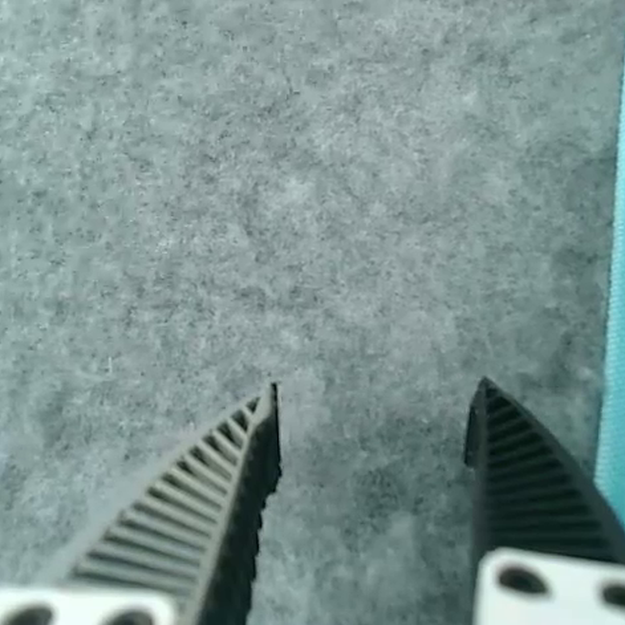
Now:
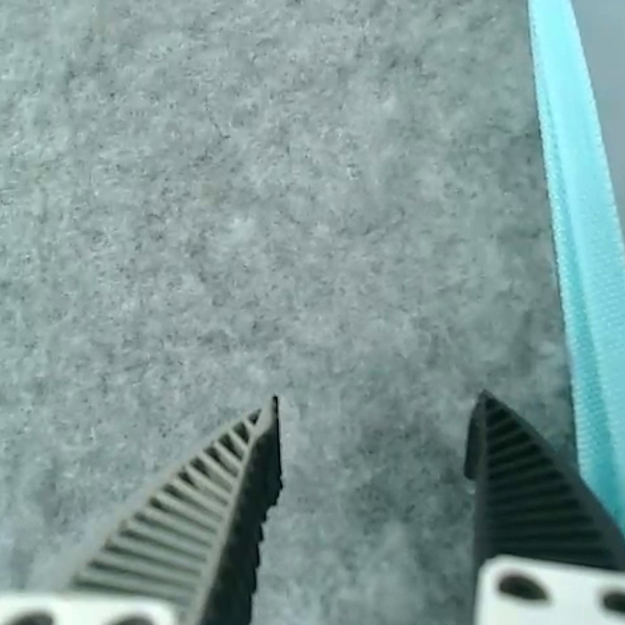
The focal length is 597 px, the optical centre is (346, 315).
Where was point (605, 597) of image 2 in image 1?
on the gripper
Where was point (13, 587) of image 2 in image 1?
out of view
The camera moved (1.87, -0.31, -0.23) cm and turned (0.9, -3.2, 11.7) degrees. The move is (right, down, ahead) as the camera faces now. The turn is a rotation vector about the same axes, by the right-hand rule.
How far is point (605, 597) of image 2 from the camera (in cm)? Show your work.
Match in image 1: it moves with the camera, so can't triangulate
Depth ≈ 7.3 cm
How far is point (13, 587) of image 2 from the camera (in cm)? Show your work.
Match in image 1: out of view, so can't triangulate
Depth ≈ 16.3 cm
